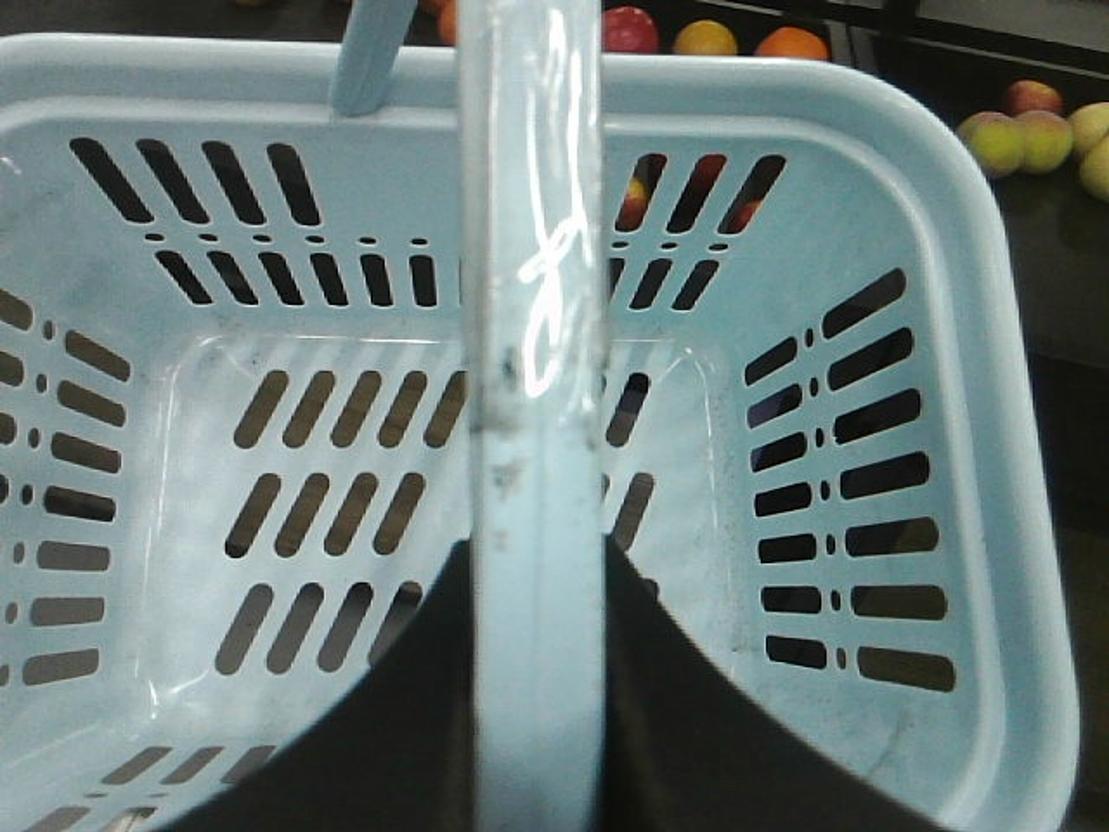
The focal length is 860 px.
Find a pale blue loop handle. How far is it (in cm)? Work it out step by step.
Pixel: (536, 260)
Opposite edges: (470, 417), (600, 414)
Size in pixels = sqrt((600 - 470)**2 + (417 - 414)**2) = 130 px
Actual size ~ 1.3 cm
Depth = focal length * actual size / size in pixels = 860 * 1.3 / 130 = 8.6 cm
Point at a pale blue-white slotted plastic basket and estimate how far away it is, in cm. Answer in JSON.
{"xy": [763, 87], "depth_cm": 21.5}
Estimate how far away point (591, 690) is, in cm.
8.1
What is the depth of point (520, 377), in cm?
8.7
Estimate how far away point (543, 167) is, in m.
0.091
